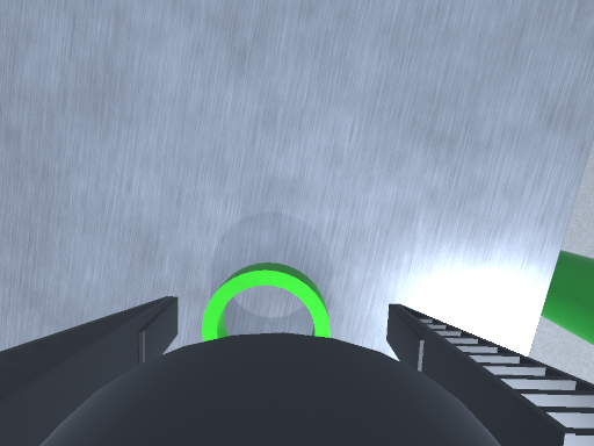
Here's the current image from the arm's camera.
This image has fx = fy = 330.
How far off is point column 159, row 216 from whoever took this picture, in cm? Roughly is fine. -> About 27 cm from the camera.
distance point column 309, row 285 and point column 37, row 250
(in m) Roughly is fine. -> Approximately 0.23 m.
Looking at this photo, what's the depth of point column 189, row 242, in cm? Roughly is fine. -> I'd say 27 cm.
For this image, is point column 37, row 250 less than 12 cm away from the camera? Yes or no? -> No.
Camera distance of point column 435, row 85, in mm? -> It's roughly 251 mm from the lens.
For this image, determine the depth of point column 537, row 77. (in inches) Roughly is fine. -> 10 in, roughly.
